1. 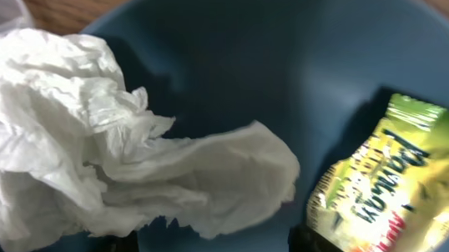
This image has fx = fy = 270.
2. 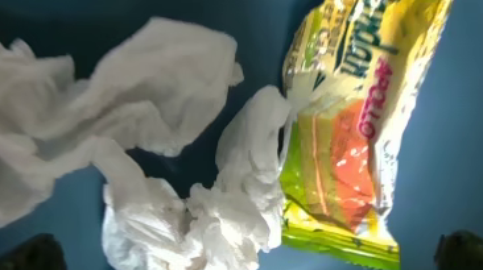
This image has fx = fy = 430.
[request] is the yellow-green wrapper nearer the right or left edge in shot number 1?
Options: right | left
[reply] right
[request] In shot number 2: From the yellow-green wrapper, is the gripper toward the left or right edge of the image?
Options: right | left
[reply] left
